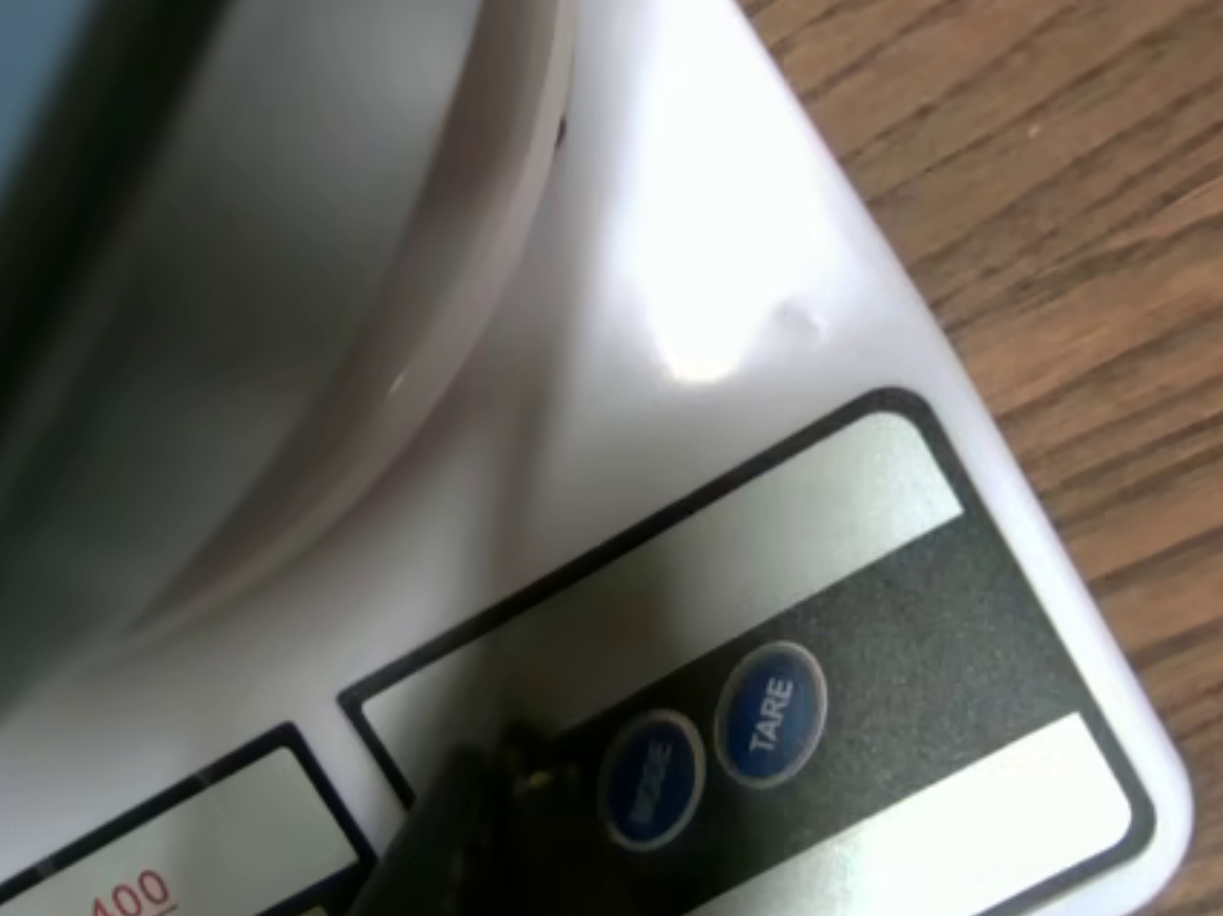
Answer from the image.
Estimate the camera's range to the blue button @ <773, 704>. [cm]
9.6 cm
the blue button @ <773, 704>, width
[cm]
1.1 cm
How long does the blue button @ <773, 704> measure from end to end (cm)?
1.5 cm
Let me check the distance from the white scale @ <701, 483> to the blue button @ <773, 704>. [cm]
2.4 cm
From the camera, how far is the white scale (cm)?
9.5 cm
